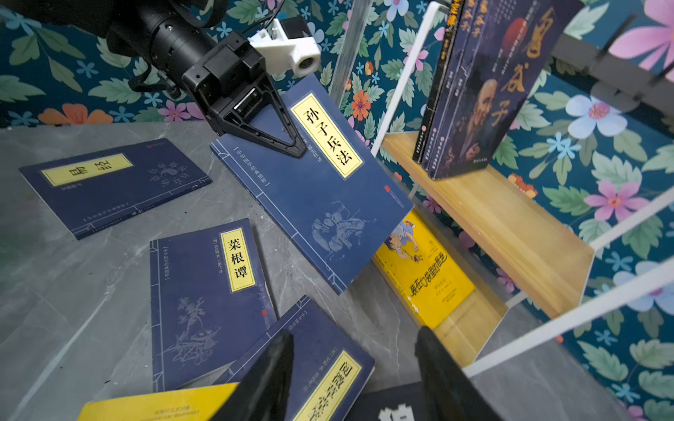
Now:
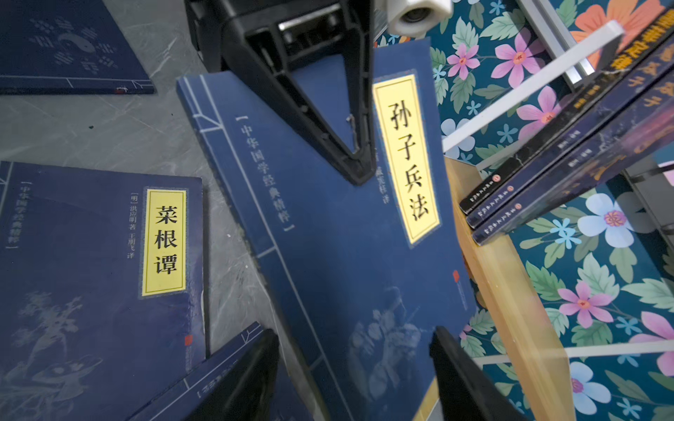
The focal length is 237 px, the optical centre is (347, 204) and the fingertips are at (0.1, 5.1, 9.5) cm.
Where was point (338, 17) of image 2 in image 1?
[256, 92]
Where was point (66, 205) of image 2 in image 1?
[185, 253]
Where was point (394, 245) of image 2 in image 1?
[332, 181]
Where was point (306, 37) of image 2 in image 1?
[248, 106]
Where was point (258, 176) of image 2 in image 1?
[249, 168]
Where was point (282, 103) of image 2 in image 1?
[248, 136]
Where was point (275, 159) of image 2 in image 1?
[253, 159]
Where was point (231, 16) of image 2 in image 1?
[217, 113]
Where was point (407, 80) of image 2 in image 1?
[309, 97]
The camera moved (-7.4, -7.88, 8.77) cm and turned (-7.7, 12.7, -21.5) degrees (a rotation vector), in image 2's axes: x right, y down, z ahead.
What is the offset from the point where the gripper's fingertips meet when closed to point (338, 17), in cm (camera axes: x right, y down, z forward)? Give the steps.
Same point in image 1: (256, 92)
Lens distortion: small
Without the rotation = (256, 92) rotated by (7.7, -12.7, 21.5) degrees = (245, -6)
Shift in x = 245 - 338 = -93 px
Pixels from centre = 245 - 347 = -102 px
Depth = (focal length × move right - pixels from centre × move ahead) / shift = (237 × (-7.4) - (-102) × 8.77) / (-93) = (-1753.8 - (-894.54)) / (-93) = -859.26 / (-93) = 9.2 cm
Right of the camera ≈ -0.4 cm
Down from the camera ≈ -6.8 cm
Offset = (right, down, depth) - fingertips = (-0.4, -6.8, 9.2) - (0.1, 5.1, 9.5) = (-0.5, -11.9, -0.3) cm
Is that point where the fingertips would close? no
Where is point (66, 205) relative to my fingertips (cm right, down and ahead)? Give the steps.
Same point in image 1: (185, 253)
Lens distortion: small, but non-square pixels can throw off triangulation
Estimated depth ≈ 18.8 cm
Right of the camera = (x - centre x) × depth / focal length = (66 - 347) × 18.8 / 237 = -22.3 cm
Down from the camera = (y - centre y) × depth / focal length = (205 - 204) × 18.8 / 237 = 0.1 cm
Offset = (right, down, depth) - fingertips = (-22.3, 0.1, 18.8) - (0.1, 5.1, 9.5) = (-22.4, -5.0, 9.3) cm
Is that point where the fingertips would close? no
